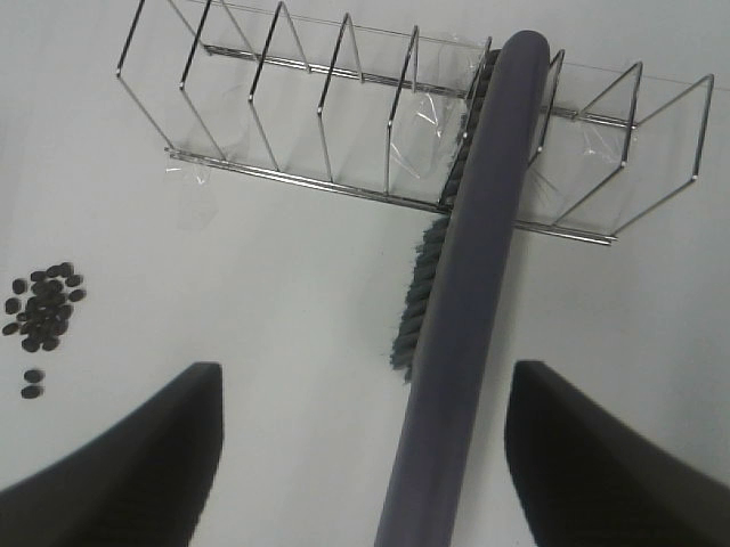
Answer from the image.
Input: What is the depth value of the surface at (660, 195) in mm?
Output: 380mm.
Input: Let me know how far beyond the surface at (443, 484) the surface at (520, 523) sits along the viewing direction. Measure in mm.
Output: 114mm.
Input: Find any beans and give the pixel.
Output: (45, 309)
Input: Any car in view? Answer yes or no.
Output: No.
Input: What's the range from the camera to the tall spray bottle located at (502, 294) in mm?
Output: I can't find the tall spray bottle in this picture.
